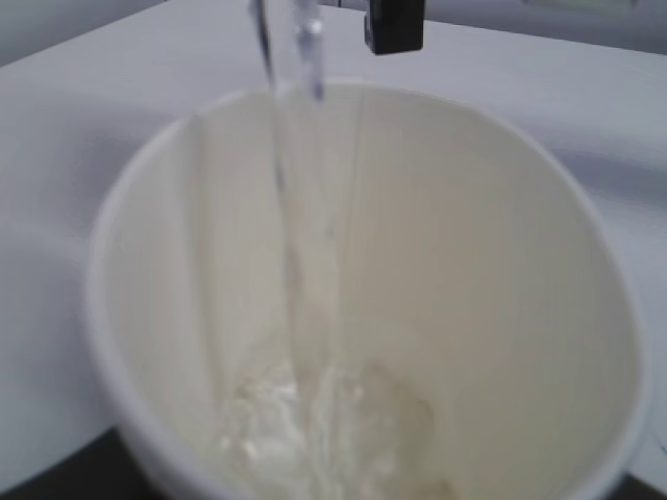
Find the depth of the spot at pixel (88, 180).

~0.218 meters

Find the depth of the spot at pixel (21, 138).

~0.242 meters

Find the depth of the spot at pixel (129, 98).

~0.278 meters

Find the depth of the spot at pixel (95, 161).

~0.229 meters

Find the depth of the spot at pixel (524, 58).

~0.391 meters

Find the depth of the spot at pixel (76, 213).

~0.202 meters

